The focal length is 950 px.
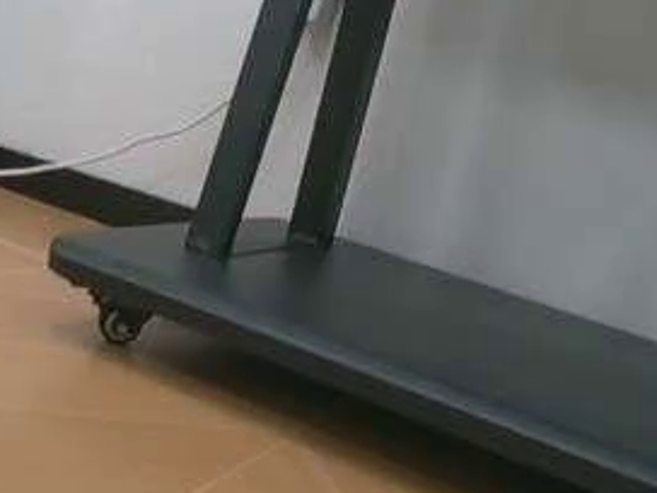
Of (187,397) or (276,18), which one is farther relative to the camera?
(276,18)

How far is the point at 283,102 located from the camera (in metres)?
1.18

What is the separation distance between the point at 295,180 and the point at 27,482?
2.257 feet

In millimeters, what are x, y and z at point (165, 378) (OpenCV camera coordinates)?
(-137, 110, 776)

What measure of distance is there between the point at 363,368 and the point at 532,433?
125mm

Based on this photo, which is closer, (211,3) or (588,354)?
(588,354)

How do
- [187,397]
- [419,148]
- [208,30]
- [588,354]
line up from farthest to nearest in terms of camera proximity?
[208,30] → [419,148] → [588,354] → [187,397]

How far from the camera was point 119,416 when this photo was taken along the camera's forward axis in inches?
26.70

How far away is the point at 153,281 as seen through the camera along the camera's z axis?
2.460ft

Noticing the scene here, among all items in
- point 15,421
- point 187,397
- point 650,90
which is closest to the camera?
point 15,421

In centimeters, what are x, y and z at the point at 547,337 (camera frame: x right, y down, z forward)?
(20.0, 8.5, 88.9)

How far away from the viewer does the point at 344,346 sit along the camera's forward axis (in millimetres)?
695

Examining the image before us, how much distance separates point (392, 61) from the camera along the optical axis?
1.13 metres

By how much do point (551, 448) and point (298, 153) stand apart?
0.64m

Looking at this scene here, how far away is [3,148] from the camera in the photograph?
1364 mm

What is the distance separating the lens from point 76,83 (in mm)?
1308

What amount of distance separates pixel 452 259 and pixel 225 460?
0.53m

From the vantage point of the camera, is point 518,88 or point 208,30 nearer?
point 518,88

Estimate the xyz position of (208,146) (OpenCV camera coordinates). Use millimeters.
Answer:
(-155, -126, 1229)

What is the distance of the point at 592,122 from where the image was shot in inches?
41.44

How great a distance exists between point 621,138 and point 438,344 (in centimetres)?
39.9

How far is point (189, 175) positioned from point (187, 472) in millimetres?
680

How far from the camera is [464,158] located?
110.7cm
